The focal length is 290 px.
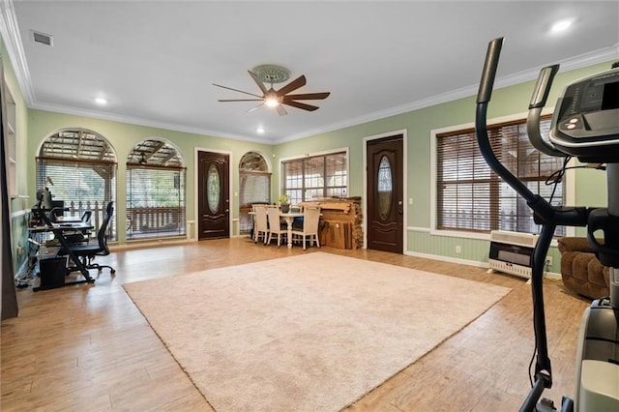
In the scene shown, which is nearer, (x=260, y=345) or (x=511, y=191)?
(x=260, y=345)

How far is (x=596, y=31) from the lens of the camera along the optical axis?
3.03m

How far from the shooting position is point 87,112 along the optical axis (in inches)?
223

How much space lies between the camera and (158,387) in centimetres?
159

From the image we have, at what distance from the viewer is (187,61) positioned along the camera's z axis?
11.9 feet

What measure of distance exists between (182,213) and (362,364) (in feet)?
20.7

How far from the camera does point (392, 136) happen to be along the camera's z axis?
561 centimetres

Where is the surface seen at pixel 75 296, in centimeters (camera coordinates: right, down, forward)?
(-249, 96, 306)

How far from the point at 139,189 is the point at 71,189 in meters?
1.20

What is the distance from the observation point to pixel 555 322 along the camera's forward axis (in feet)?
7.91

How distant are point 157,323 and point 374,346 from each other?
177cm

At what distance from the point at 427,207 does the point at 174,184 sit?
18.8 feet

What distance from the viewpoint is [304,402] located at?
4.77 ft

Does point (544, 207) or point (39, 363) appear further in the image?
point (39, 363)

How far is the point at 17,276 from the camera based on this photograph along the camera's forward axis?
372 centimetres

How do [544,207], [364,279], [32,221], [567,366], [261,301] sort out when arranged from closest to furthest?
[544,207]
[567,366]
[261,301]
[364,279]
[32,221]

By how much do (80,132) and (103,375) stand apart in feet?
19.6

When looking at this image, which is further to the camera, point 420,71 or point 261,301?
point 420,71

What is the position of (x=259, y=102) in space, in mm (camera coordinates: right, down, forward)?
(-889, -1855, 5113)

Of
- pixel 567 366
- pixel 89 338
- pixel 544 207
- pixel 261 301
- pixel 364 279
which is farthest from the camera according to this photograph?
pixel 364 279

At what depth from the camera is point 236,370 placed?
5.65 ft

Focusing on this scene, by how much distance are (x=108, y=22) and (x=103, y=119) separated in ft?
12.2

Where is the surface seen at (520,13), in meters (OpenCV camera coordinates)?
(2.00, -1.83, 2.72)
